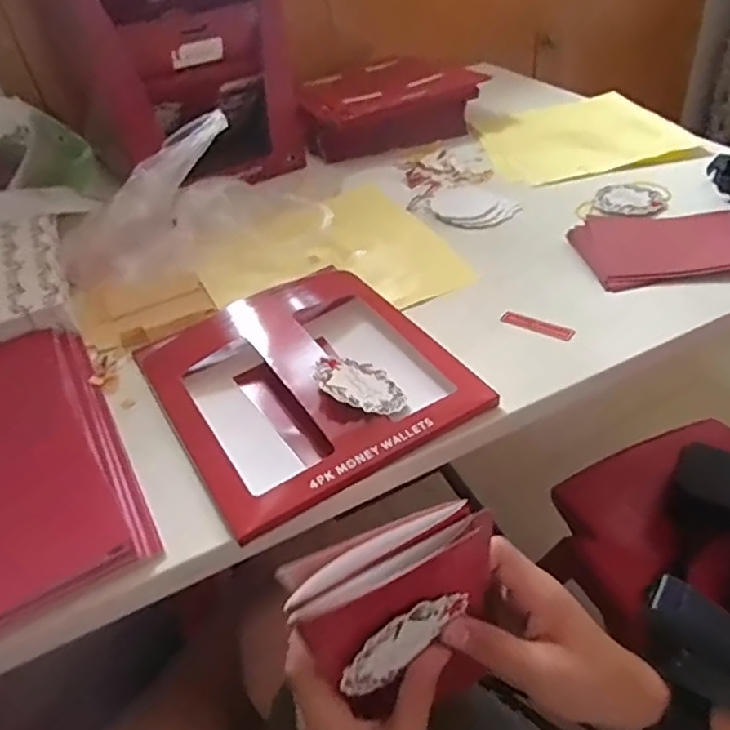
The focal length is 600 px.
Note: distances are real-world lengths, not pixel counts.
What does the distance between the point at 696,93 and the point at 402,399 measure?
1433mm

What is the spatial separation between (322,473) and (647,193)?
48.4cm

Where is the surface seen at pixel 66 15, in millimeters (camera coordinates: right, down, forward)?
(-371, -436, 816)

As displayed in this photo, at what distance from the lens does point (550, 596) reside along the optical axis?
0.965ft

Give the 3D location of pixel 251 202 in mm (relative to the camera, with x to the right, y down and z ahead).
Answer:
(-112, -161, 623)

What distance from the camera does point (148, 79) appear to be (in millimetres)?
665

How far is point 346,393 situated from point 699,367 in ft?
3.56

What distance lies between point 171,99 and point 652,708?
0.70 metres

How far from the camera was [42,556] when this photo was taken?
453 mm

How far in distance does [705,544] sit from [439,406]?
0.40 meters

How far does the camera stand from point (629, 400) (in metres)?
1.22

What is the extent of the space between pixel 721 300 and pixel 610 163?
28.5 centimetres

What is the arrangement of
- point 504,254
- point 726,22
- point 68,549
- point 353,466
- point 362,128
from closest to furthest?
point 353,466 < point 68,549 < point 504,254 < point 362,128 < point 726,22

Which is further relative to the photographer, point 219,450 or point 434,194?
point 434,194

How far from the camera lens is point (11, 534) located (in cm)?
44.9

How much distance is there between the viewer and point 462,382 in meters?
0.42

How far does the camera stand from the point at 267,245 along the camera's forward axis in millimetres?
606

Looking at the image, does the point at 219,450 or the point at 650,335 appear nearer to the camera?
the point at 219,450

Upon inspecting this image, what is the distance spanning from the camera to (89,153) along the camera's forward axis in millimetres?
867

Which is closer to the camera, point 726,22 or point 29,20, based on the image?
point 29,20

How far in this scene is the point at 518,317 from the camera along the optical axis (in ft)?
1.62

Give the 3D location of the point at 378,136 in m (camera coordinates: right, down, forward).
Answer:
(0.019, -0.289, 0.793)

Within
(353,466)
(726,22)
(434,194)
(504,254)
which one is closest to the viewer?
(353,466)
